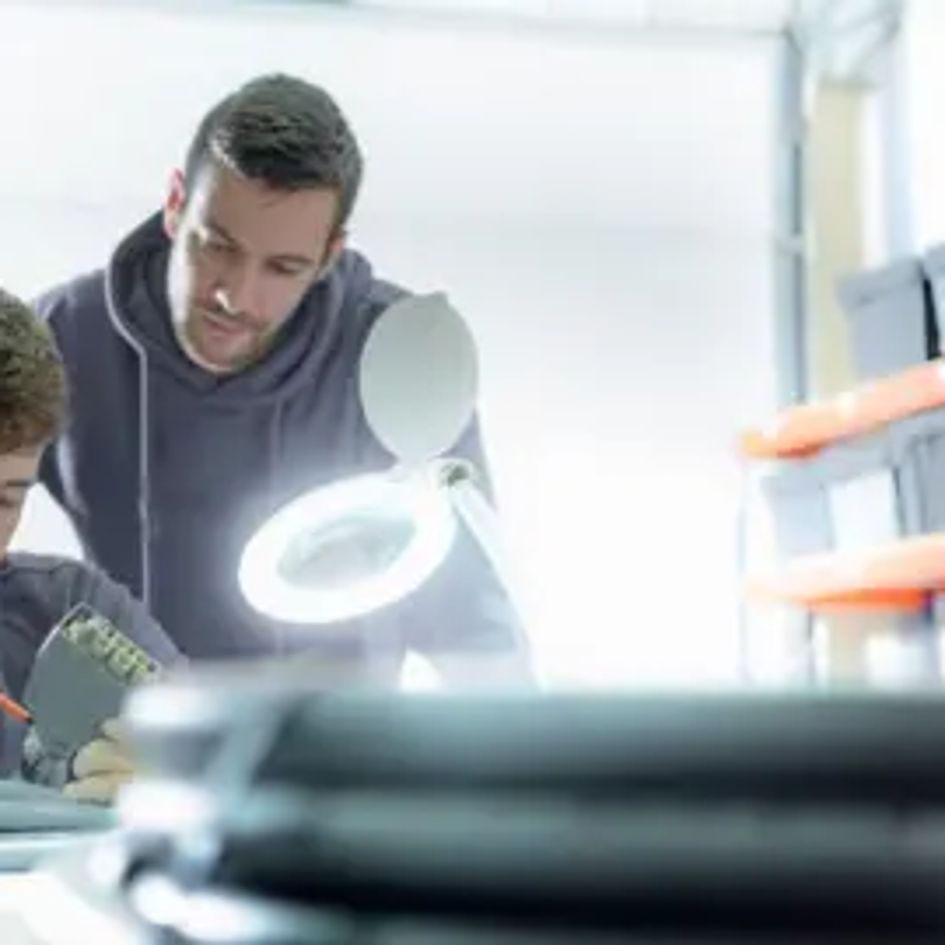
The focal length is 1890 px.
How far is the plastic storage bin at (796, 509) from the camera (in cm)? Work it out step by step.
Edges: (787, 462), (807, 555)
True size ~ 12.8 cm
Size in the image = sqrt((807 - 787)**2 + (555 - 462)**2) = 95 px
Depth = focal length * true size / size in the image = 1890 * 12.8 / 95 = 254.7 cm
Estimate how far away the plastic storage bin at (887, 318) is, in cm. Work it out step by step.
Edges: (876, 266), (900, 370)
True size ~ 13.3 cm
Size in the image = sqrt((900 - 876)**2 + (370 - 266)**2) = 107 px
Depth = focal length * true size / size in the image = 1890 * 13.3 / 107 = 234.9 cm
